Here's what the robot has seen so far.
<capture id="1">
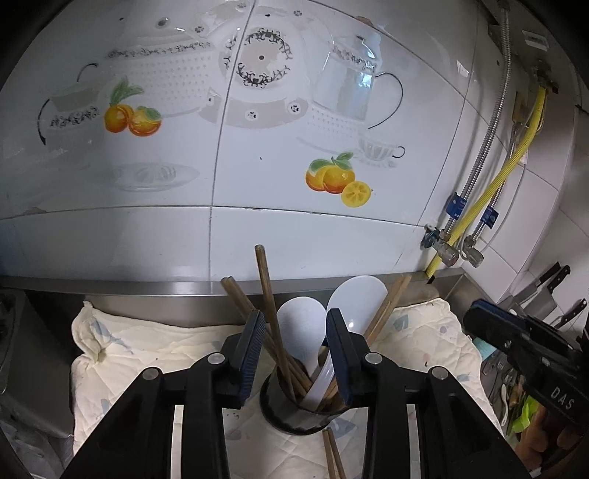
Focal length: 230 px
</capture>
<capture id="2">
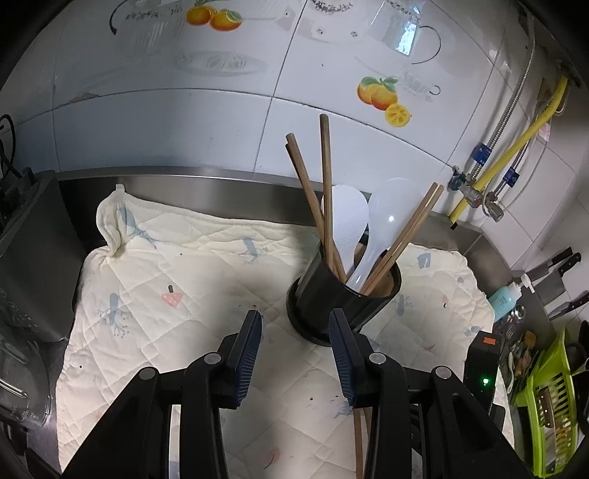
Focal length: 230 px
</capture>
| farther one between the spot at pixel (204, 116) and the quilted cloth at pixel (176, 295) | The quilted cloth at pixel (176, 295) |
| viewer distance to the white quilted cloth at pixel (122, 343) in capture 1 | 25.2 cm |
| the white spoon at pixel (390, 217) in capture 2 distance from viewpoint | 25.3 cm |
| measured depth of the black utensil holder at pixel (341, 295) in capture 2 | 21.1 cm |
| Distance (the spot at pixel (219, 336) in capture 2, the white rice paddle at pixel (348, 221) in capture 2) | 20.1 cm |
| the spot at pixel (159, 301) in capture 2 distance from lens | 24.4 cm |
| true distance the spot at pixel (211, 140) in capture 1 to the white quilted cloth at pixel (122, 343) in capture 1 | 31.1 cm |
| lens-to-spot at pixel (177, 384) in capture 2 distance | 6.6 cm |
